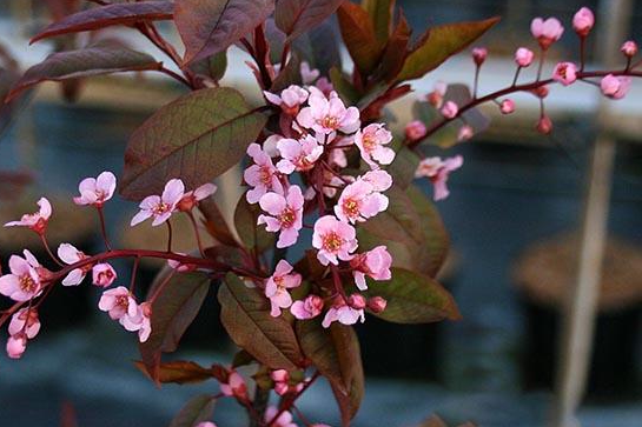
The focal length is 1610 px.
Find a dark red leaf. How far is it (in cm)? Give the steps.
Location: (108, 18)
Opposite edges: (31, 39), (172, 5)
Apparent size = √((172 - 31)² + (39 - 5)²) = 145 px
True size ≈ 4.2 cm
Depth = focal length · true size / apparent size = 1610 · 4.2 / 145 = 46.6 cm
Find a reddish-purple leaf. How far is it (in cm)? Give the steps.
Location: (84, 65)
Opposite edges: (11, 89), (150, 55)
Apparent size = √((150 - 11)² + (89 - 55)²) = 143 px
True size ≈ 4.4 cm
Depth = focal length · true size / apparent size = 1610 · 4.4 / 143 = 49.5 cm
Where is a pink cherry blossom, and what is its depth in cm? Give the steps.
Location: (283, 214)
Opposite edges: (282, 194), (283, 247)
Apparent size = √((283 - 282)² + (247 - 194)²) = 53 px
True size ≈ 1.5 cm
Depth = focal length · true size / apparent size = 1610 · 1.5 / 53 = 45.6 cm
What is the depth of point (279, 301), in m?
0.47
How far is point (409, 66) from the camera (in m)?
0.51
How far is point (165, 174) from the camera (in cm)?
47.2
